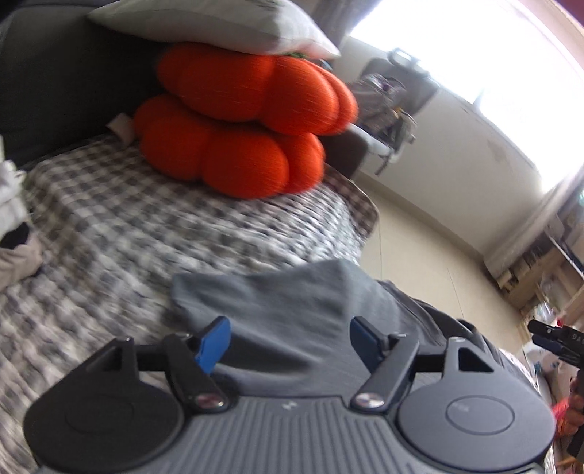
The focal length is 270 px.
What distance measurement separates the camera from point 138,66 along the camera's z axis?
356 mm

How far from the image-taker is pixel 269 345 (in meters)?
0.218

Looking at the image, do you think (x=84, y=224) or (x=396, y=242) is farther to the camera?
(x=396, y=242)

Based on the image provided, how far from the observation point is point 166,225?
30.5 centimetres

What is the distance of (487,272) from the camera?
206.4cm

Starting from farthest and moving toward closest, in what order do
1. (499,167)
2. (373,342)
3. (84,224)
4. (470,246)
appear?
(470,246), (499,167), (84,224), (373,342)

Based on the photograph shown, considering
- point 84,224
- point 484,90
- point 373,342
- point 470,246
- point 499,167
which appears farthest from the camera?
point 470,246

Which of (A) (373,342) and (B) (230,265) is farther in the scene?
(B) (230,265)

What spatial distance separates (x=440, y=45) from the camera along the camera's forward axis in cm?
138.3

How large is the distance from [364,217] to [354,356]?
0.471 meters

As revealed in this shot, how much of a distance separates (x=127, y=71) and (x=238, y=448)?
55.9cm

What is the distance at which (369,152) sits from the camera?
61.0 centimetres

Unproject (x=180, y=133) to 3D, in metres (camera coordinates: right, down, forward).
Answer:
(-0.156, -0.178, 0.345)

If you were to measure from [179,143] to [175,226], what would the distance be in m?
0.133

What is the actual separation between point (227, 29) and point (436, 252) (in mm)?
1925

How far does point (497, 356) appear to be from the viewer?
0.348 m

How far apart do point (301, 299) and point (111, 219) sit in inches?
9.41

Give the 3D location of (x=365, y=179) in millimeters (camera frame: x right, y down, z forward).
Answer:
(617, -625, 2083)

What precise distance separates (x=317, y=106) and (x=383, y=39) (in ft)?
6.321

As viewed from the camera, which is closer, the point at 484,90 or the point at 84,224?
the point at 84,224

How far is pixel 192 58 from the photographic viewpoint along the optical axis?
1.001 ft

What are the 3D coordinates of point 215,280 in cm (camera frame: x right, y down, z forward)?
(-7.3, 2.4, 26.3)

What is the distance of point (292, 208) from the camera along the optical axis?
0.464m
